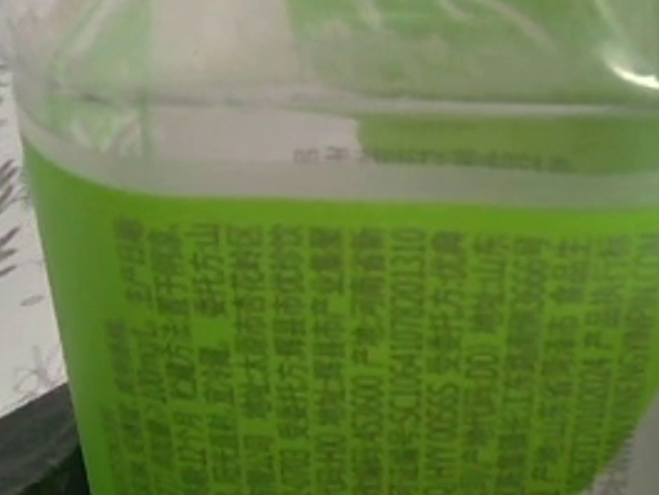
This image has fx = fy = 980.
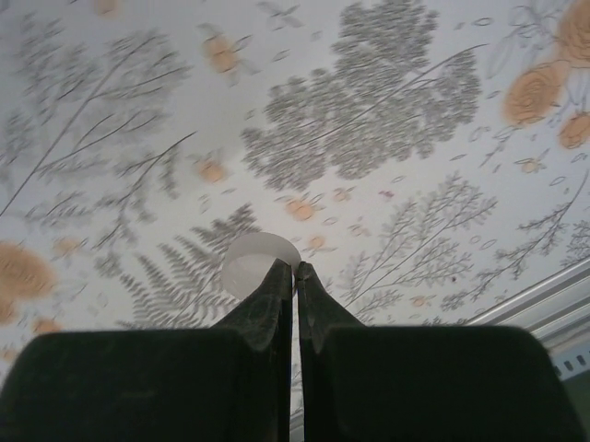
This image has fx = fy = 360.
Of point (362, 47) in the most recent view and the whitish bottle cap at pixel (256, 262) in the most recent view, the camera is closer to the whitish bottle cap at pixel (256, 262) in the most recent view.
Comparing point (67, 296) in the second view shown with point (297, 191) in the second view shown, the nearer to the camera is point (297, 191) in the second view shown.
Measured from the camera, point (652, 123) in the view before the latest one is 0.05 m away.
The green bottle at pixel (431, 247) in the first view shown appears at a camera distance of 0.05 m.
